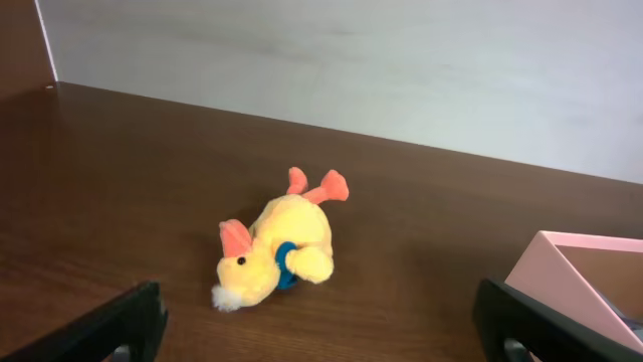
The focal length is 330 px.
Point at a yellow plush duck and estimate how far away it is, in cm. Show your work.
Location: (277, 251)
Endpoints: (220, 233), (331, 246)
Size in the image = √((331 − 220)² + (246 − 233)²) = 112 px
Actual size ≈ 9.6 cm
Depth = focal length × actual size / size in the image = 330 × 9.6 / 112 = 28.3 cm
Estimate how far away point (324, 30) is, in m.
0.543
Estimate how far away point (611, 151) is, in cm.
59.1
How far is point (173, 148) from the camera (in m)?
0.473
